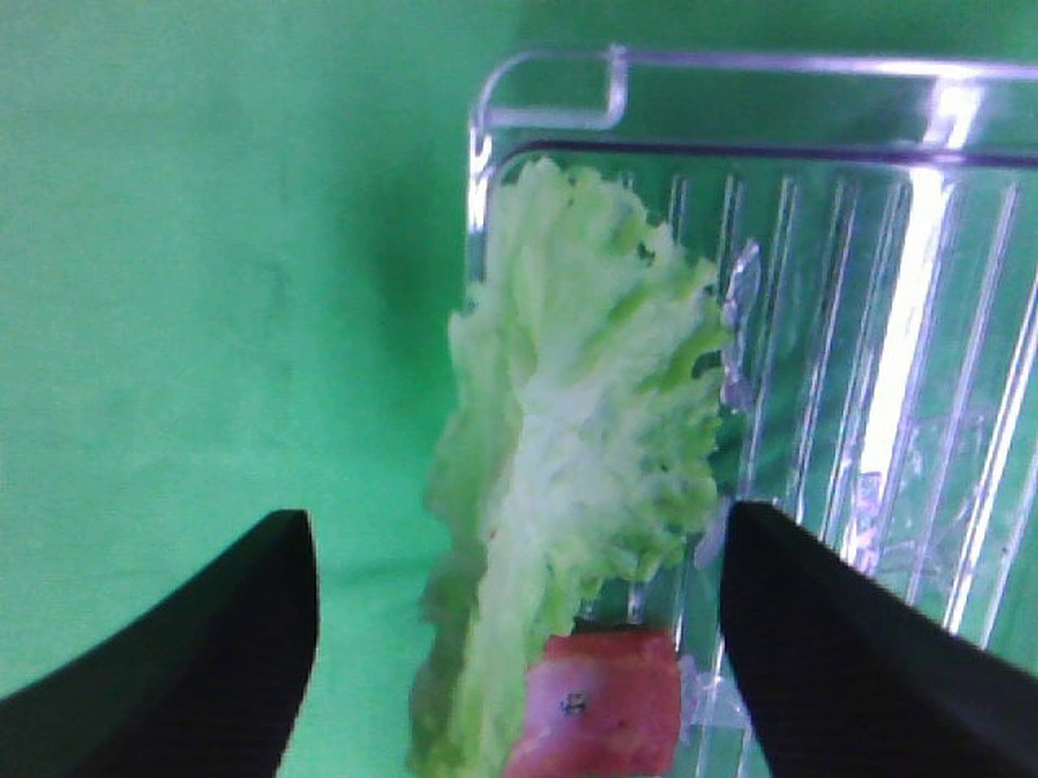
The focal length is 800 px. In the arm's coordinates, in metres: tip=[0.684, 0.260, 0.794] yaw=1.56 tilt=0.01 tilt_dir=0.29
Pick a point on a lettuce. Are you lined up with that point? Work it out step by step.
Lettuce: at (571, 482)
Going straight down, the gripper lands at: (511, 430)
Error right in the picture: about 0.013 m
Error up in the picture: about -0.016 m
Picture right, in the arm's axes = (cos(yaw), sin(yaw)) = (cos(1.56), sin(1.56)) = (0.011, 1.000)
Picture up, in the arm's axes = (-sin(yaw), cos(yaw)) = (-1.000, 0.011)
Move = error right * picture right + error up * picture up = 0.013 * (0.011, 1.000) + (-0.016) * (-1.000, 0.011) = (0.016, 0.013) m
Target = tip + move = (0.684, 0.260) + (0.016, 0.013) = (0.700, 0.273) m
Length of the move = sqrt(0.016^2 + 0.013^2) = 0.021 m
Lined up (within 0.02 m)? 0.021 >= 0.02, so no
